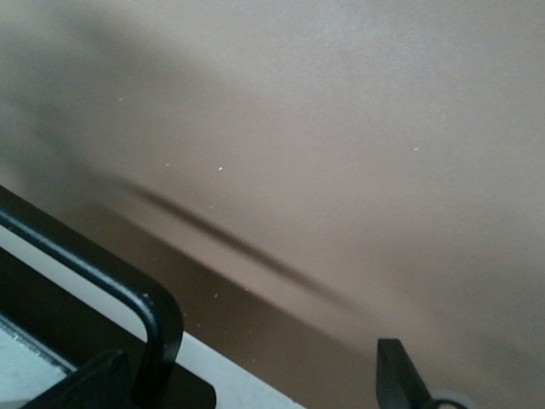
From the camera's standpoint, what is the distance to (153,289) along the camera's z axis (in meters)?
0.134

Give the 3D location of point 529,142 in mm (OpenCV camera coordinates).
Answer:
(139, -34, 226)

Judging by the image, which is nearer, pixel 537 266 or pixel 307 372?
pixel 537 266

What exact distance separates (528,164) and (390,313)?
11.7cm

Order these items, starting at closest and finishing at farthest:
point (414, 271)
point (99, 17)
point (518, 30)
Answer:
1. point (518, 30)
2. point (414, 271)
3. point (99, 17)

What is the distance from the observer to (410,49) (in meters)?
0.240

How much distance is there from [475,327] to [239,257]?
15.3 centimetres

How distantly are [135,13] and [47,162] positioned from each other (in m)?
0.137

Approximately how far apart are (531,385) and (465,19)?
21.0 centimetres

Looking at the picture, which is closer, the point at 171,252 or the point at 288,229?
the point at 288,229

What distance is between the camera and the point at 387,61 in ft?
0.805

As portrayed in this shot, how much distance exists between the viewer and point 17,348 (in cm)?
15.0

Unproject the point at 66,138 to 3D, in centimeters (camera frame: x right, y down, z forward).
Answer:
(-15.9, -5.1, 33.3)

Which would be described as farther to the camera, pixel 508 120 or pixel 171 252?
pixel 171 252

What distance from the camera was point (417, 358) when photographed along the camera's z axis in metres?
0.266

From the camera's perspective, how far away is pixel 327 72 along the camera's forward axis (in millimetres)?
258

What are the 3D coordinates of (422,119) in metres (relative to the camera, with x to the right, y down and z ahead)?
(0.086, -0.049, 0.244)

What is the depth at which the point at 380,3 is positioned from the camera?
241 mm

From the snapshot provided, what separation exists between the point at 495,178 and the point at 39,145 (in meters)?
0.329

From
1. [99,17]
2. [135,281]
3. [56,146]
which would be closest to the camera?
[135,281]

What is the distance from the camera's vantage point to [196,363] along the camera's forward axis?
167 millimetres

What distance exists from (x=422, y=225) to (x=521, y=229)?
52mm

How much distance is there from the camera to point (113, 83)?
0.311 metres
